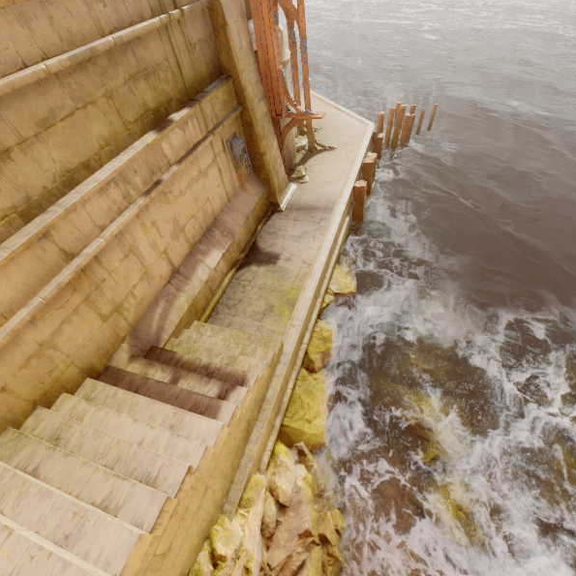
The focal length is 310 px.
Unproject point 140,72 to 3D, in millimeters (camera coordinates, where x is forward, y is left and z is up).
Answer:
(5571, 2608, 3834)

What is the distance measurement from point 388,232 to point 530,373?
6.79 metres

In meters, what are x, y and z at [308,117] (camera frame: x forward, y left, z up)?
(9.16, -0.61, 5.02)

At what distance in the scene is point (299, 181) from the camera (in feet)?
36.9

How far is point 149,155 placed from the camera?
581cm

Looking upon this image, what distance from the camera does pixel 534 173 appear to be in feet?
45.5

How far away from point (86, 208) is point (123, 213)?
66cm

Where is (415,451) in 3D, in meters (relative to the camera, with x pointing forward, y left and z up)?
(6.83, -2.85, -3.65)

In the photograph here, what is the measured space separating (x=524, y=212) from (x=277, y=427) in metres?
12.8

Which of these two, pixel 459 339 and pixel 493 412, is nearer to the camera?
pixel 493 412

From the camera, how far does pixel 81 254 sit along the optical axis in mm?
4838

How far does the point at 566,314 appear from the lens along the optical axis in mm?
9196

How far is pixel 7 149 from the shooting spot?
395cm

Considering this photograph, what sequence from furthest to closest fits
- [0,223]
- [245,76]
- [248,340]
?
[245,76] → [248,340] → [0,223]

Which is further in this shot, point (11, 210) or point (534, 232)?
point (534, 232)

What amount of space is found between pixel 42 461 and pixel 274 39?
988 cm

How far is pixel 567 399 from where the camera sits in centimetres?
722

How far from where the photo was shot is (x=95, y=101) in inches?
193

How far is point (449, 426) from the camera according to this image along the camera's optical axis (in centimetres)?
701

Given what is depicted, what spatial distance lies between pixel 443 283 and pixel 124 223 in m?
9.70

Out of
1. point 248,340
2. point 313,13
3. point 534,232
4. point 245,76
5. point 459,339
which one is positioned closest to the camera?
point 248,340

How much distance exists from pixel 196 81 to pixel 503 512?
11030mm

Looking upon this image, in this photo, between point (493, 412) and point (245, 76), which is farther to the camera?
point (245, 76)
